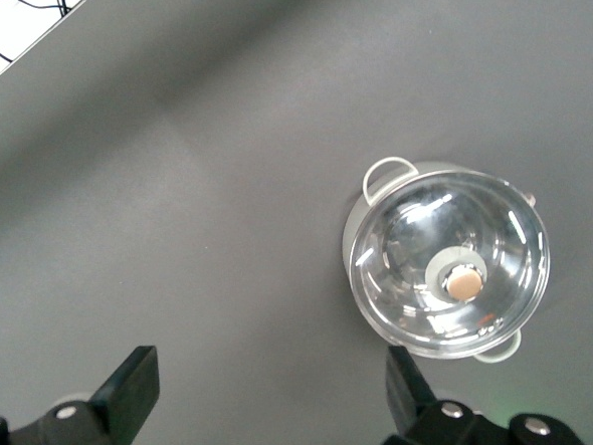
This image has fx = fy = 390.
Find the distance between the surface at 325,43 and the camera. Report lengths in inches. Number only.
22.1

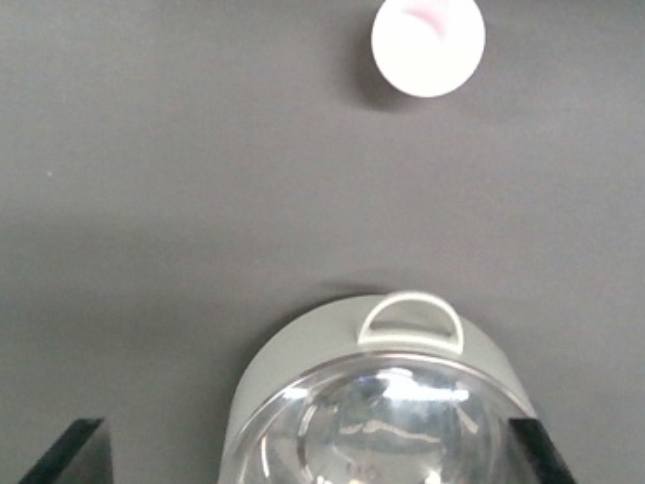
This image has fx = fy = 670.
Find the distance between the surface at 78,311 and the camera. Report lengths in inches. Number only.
22.4

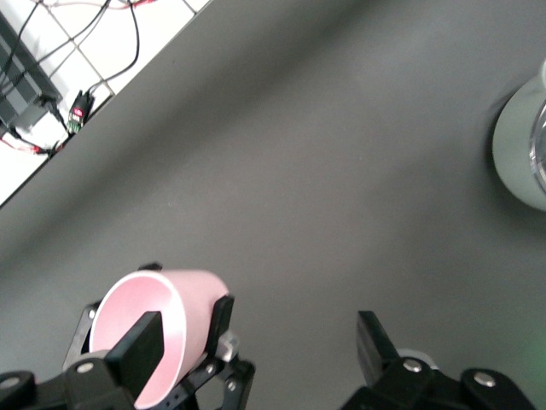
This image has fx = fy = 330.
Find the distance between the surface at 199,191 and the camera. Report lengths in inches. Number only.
27.1

